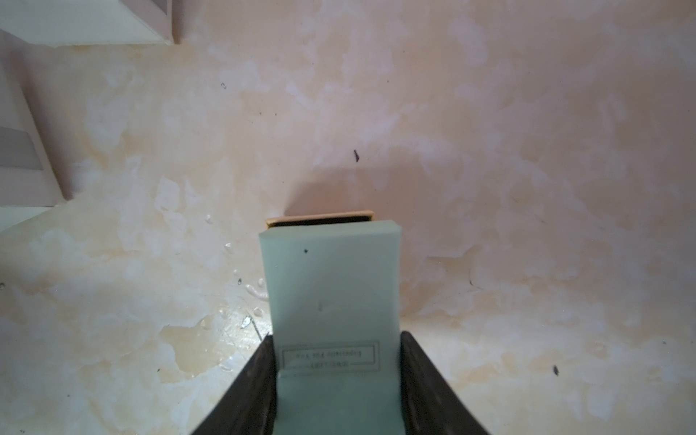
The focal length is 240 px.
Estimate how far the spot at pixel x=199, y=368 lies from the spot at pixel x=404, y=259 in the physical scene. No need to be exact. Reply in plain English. Looks like 13 cm.
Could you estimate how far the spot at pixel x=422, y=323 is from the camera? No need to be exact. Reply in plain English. Its depth is about 13 cm.
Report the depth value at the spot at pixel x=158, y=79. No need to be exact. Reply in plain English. Its depth is about 13 cm.
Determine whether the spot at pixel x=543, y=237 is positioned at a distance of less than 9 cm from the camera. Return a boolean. false
